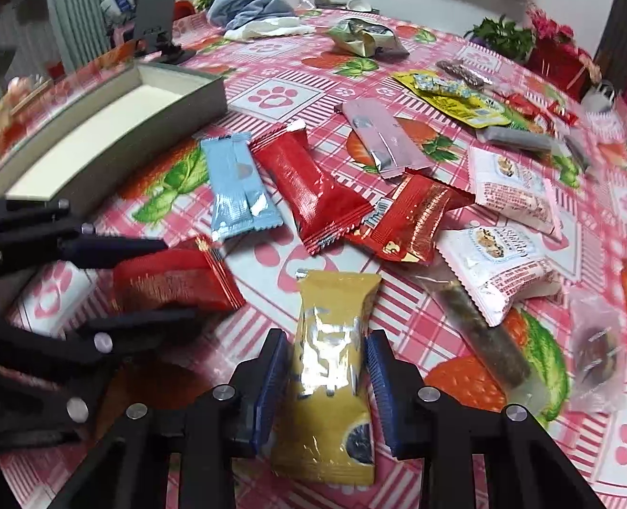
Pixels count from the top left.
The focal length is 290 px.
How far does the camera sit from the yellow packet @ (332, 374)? 9.6 centimeters
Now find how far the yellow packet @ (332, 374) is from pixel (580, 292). 14.1 centimeters
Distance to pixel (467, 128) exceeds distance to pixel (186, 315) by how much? 8.8 centimeters
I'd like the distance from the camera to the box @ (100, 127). 23.9 centimeters
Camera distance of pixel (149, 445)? 5.1 centimeters
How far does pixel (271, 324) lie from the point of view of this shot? 11.5 centimeters
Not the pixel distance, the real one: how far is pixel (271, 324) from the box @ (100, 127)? 30.3 centimeters
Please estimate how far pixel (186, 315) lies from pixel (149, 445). 5.9 centimeters
